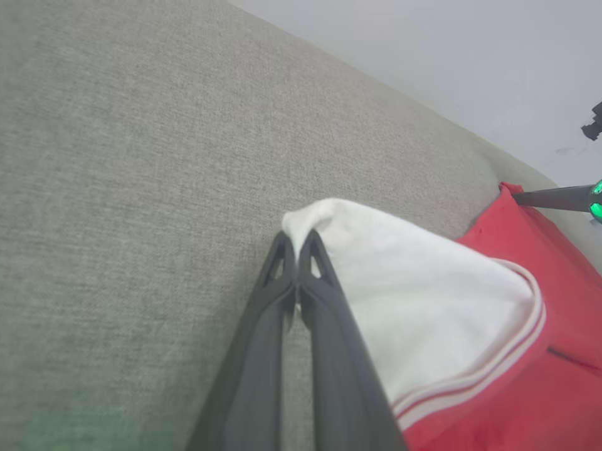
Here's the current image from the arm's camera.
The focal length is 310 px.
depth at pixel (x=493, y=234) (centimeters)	24.1
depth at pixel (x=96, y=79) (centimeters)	13.9
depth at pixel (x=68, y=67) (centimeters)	13.5
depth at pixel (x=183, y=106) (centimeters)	15.6
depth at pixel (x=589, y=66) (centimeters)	54.1
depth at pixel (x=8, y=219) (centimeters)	9.5
